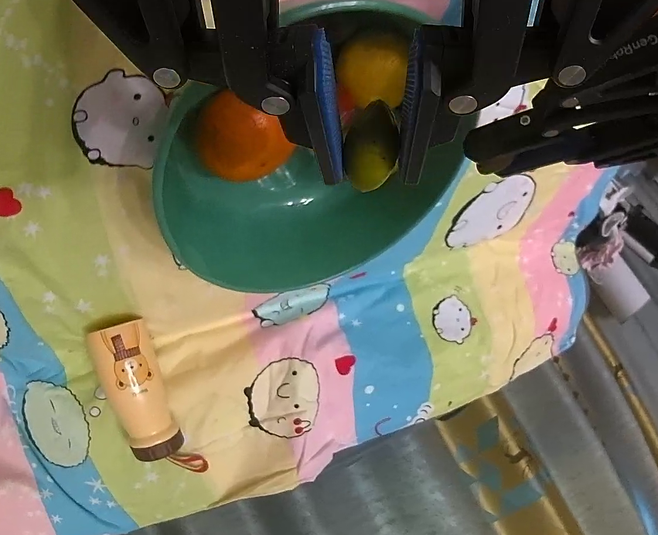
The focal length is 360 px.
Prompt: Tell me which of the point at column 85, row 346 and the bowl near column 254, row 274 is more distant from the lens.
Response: point at column 85, row 346

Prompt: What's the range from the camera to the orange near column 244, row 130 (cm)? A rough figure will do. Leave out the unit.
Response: 18

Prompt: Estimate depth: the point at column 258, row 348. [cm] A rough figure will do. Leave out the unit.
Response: 41

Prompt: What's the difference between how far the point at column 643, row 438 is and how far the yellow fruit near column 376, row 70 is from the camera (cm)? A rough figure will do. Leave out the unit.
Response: 52

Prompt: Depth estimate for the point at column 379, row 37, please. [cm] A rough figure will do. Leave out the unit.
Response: 19

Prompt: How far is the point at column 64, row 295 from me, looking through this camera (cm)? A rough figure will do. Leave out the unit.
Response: 27

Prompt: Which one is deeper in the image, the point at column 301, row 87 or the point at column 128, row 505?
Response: point at column 128, row 505

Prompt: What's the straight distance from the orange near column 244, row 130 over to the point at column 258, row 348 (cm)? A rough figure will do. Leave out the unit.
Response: 29

